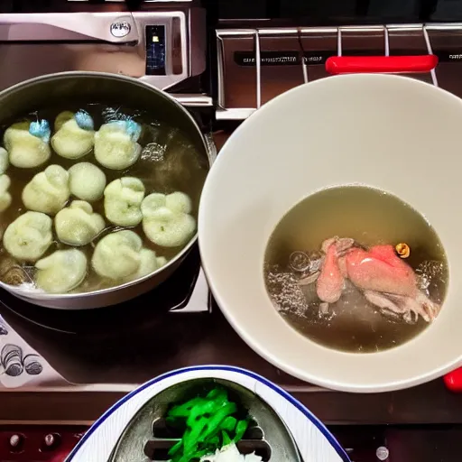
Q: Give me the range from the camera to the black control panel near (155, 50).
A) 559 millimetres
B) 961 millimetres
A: B
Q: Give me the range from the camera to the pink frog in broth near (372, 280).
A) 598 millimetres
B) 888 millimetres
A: B
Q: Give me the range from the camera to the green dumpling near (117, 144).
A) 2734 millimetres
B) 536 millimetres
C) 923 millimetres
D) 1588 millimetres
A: C
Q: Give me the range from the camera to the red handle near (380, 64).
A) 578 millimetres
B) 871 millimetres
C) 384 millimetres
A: B
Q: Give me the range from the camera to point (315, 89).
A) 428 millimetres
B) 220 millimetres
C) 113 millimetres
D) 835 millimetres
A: D
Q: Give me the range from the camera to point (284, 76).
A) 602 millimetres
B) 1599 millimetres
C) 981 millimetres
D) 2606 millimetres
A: C
